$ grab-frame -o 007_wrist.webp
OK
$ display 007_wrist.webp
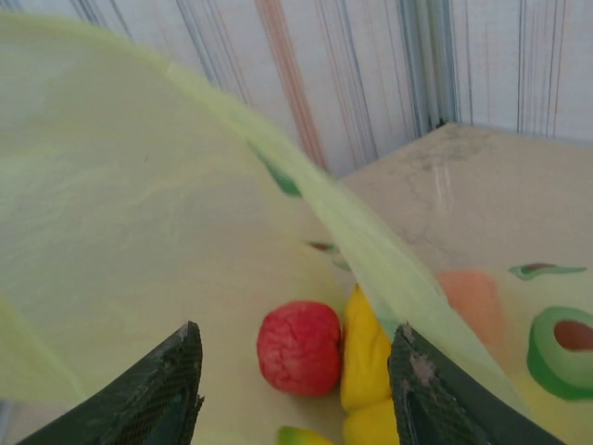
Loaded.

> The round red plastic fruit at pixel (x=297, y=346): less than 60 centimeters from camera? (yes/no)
Yes
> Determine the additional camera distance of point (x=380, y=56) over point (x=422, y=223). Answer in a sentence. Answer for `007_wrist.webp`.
Subtracting the depth of point (x=422, y=223) from that of point (x=380, y=56) gives 19.0 centimeters.
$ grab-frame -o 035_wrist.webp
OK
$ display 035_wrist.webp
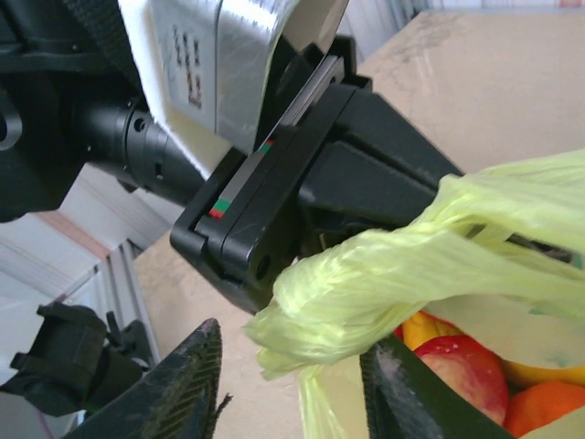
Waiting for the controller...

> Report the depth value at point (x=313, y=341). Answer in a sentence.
In camera coordinates, point (x=313, y=341) has a depth of 8.3 centimeters.
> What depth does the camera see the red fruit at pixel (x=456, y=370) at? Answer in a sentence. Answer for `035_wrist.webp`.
As far as I can tell, the red fruit at pixel (x=456, y=370) is 20.4 centimeters from the camera.
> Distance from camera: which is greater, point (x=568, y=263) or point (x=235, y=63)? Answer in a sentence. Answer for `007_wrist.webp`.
Seen from the camera, of point (x=568, y=263) and point (x=235, y=63) the further one is point (x=235, y=63).
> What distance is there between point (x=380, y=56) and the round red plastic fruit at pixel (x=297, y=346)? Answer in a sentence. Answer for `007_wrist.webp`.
As the crow flies, point (x=380, y=56) to the round red plastic fruit at pixel (x=297, y=346) is 53.3 centimeters.
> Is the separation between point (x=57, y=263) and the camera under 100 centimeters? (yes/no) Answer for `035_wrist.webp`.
Yes
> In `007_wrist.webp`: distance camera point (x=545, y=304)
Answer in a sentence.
Point (x=545, y=304) lies at roughly 28.4 centimeters from the camera.
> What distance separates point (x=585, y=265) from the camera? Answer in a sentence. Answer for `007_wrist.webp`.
The image puts point (x=585, y=265) at a depth of 30.3 centimeters.
